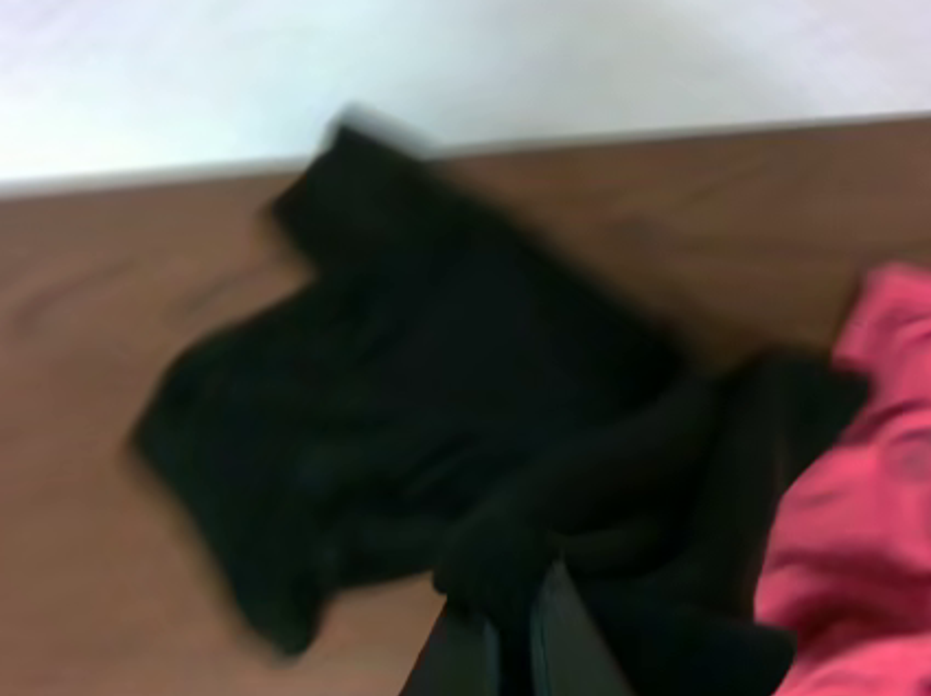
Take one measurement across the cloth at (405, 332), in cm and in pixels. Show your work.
Actual size ~ 26.5 cm
Edge pixels: (180, 500), (530, 240)
Size in the image = sqrt((530 - 180)**2 + (500 - 240)**2) = 436 px
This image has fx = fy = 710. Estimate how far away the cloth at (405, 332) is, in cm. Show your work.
Distance from the camera = focal length * actual size / size in the image = 710 * 26.5 / 436 = 43.2 cm
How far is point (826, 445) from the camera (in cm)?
41.3
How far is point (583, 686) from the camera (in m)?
0.062
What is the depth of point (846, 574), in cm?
38.8
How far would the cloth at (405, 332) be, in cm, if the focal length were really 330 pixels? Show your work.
Distance from the camera = focal length * actual size / size in the image = 330 * 26.5 / 436 = 20.1 cm
